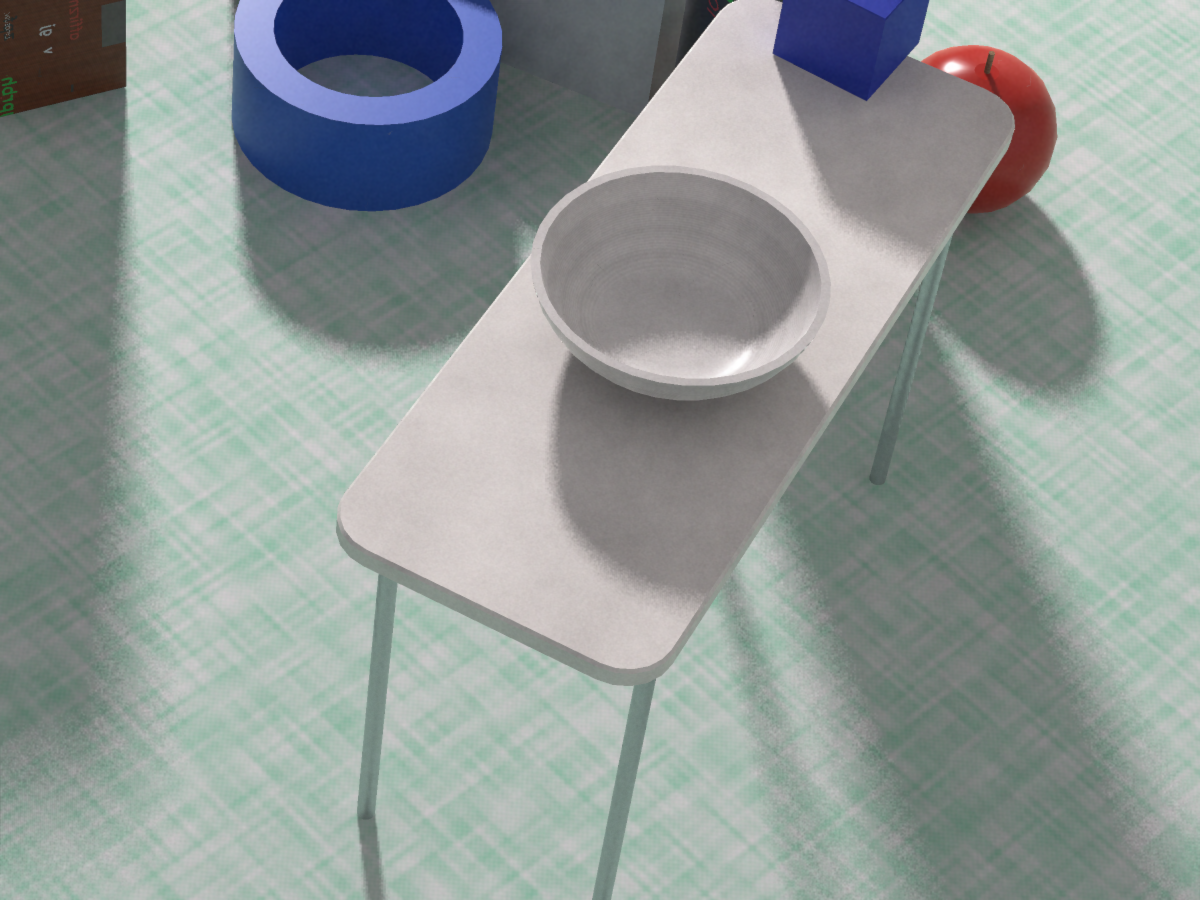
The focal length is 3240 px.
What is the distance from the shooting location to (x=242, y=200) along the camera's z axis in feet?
4.243

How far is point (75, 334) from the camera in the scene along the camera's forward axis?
1.238 meters

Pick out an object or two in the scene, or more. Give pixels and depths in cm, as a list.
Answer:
- bowl (679, 281): 103.7 cm

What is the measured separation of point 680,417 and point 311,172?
32.9cm

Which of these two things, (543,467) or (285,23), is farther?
(285,23)

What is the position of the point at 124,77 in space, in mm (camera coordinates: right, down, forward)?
(-194, -152, 1322)

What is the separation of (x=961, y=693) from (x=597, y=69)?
0.326 metres

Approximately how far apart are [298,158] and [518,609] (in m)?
0.383

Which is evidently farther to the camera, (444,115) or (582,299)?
(444,115)

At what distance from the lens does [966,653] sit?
1.184 meters

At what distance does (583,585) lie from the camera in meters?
0.957

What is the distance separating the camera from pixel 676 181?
1036 millimetres

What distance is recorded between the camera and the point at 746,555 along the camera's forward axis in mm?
1203

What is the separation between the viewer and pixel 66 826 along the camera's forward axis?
109.4 cm

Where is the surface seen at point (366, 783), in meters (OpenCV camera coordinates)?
(-0.079, 0.113, 1.093)

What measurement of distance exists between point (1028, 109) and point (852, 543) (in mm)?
204

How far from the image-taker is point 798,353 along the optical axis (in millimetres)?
989

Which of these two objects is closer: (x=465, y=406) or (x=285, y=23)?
(x=465, y=406)
